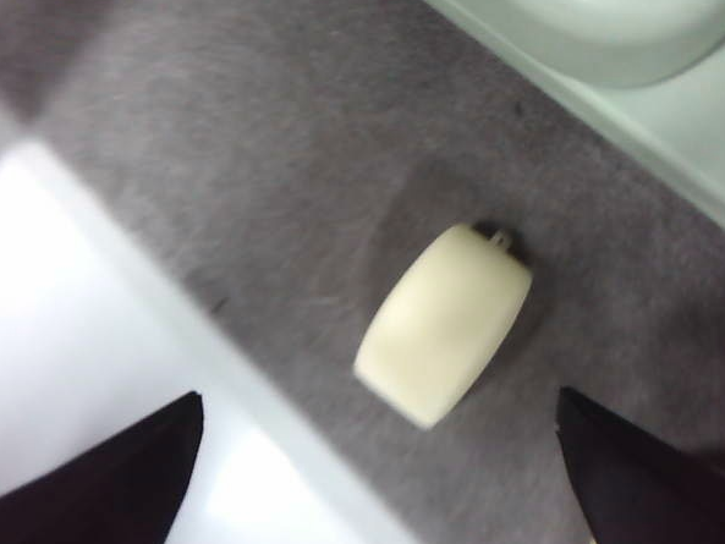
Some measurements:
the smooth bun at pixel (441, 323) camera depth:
16 cm
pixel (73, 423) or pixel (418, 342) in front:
pixel (418, 342)
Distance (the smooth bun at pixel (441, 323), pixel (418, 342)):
1 cm
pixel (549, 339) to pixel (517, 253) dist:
3 cm
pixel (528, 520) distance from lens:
19 cm
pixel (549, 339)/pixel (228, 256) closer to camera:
pixel (549, 339)
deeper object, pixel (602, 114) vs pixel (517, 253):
pixel (517, 253)
